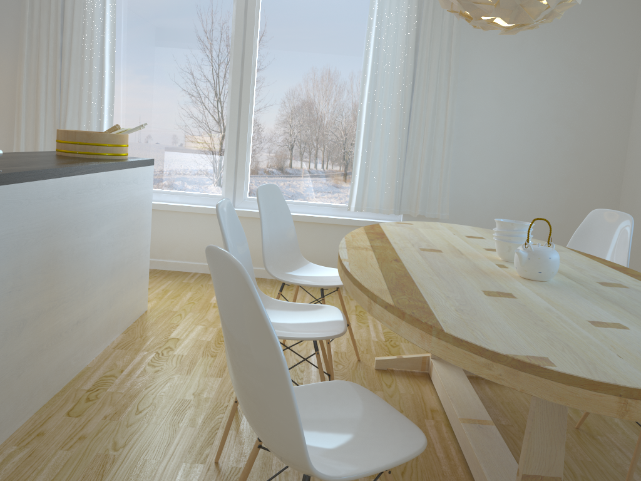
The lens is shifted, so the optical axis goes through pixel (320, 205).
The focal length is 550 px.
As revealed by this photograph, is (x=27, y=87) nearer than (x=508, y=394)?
No

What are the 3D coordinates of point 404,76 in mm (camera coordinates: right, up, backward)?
(642, 981, -4223)

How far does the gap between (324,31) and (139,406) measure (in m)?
3.13

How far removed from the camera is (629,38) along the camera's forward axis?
4.24 m

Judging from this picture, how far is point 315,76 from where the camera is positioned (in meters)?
4.41

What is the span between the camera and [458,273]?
1.90m

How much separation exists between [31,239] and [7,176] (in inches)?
11.3

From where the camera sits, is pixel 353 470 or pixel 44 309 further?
pixel 44 309

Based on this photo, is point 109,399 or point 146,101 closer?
point 109,399

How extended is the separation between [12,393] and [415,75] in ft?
11.0

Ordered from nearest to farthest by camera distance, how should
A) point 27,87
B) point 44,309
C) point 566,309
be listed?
point 566,309
point 44,309
point 27,87

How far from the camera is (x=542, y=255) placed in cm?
185

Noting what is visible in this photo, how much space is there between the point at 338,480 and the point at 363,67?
3.58 metres

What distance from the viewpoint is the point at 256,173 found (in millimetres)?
4501

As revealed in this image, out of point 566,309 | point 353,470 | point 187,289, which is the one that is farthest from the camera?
point 187,289

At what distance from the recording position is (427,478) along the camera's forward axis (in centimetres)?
194

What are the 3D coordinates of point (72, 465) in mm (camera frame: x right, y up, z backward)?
(-827, -867, -1851)

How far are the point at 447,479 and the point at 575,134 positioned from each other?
3231 mm

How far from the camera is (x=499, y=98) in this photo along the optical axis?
4.31 m

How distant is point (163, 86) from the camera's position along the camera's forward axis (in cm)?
443

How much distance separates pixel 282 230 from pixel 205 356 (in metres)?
0.75

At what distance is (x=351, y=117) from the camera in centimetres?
444

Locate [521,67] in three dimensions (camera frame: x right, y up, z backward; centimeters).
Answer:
(156, 107, -428)
